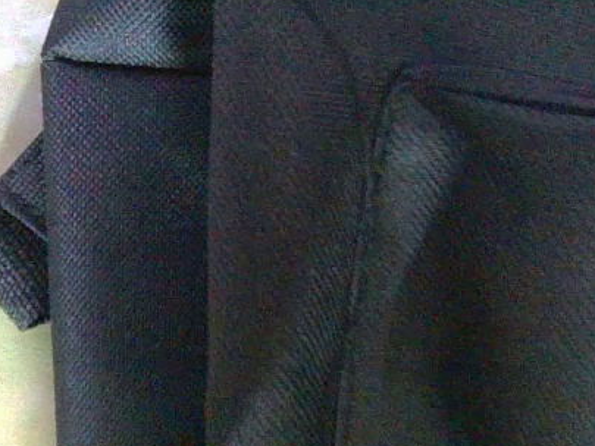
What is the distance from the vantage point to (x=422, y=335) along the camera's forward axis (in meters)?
0.123

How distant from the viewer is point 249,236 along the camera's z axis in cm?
9.5

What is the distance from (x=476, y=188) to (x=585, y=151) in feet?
0.078

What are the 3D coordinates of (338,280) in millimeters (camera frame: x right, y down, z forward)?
(7, 10, 102)

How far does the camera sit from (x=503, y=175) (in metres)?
0.120

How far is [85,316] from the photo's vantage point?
0.353ft

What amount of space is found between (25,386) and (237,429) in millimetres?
62

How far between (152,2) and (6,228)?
5.5 cm

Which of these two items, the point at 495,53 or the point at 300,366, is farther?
the point at 495,53

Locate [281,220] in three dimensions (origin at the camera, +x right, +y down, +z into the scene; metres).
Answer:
(-0.003, 0.000, 0.097)

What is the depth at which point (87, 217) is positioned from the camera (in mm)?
107

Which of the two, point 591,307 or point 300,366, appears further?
point 591,307

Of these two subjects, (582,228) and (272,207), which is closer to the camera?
(272,207)

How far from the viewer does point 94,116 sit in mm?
107

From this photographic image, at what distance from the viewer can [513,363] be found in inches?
4.88

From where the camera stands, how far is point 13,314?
11.9 centimetres

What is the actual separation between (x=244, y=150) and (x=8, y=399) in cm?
8.2

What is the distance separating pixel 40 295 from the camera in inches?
4.71

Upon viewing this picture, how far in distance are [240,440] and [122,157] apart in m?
0.056

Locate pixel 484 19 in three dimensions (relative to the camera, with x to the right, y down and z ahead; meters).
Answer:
(0.037, -0.041, 0.122)
